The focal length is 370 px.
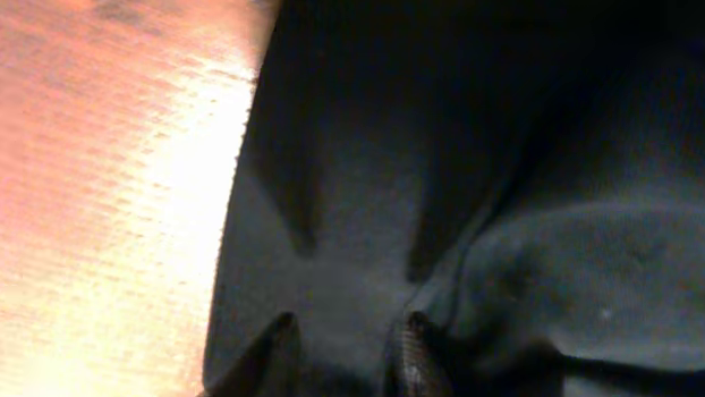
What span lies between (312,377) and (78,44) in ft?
0.407

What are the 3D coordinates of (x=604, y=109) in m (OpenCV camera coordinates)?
(0.057, -0.020, 0.082)

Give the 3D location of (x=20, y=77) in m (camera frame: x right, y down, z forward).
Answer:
(-0.077, -0.028, 0.085)

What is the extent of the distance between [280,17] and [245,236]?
59 millimetres

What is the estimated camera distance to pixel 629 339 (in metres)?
0.118

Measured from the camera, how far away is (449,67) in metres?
0.080

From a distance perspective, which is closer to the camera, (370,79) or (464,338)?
(370,79)

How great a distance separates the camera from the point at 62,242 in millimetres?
108

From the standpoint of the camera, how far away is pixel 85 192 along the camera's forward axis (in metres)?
0.100

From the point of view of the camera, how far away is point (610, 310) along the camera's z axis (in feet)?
0.369

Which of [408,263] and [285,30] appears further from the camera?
[408,263]

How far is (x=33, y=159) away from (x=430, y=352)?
10.9 cm

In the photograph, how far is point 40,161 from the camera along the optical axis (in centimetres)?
9.5

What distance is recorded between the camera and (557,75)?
7.9 cm

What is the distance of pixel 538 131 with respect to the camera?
86 millimetres

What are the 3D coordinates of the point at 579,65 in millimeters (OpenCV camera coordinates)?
(48, -28, 78)

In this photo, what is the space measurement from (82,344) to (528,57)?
0.167m

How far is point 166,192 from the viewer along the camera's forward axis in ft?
0.328

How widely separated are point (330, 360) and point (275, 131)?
0.085 meters

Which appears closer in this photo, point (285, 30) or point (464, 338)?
point (285, 30)

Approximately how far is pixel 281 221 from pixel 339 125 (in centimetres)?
3.2
